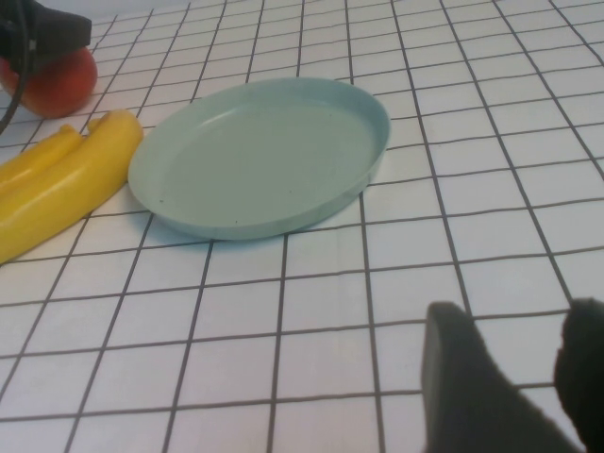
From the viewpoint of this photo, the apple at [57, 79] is 52.0 centimeters away.
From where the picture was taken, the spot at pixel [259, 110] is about 49.2 centimeters away.
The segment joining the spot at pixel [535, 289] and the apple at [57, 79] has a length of 44.0 centimeters.
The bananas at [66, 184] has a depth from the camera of 40.0 centimeters.
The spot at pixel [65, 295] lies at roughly 36.2 centimeters from the camera.
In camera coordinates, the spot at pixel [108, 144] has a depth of 42.8 centimeters.
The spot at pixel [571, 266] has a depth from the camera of 30.6 centimeters.
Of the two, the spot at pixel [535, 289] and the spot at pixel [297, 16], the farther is the spot at pixel [297, 16].
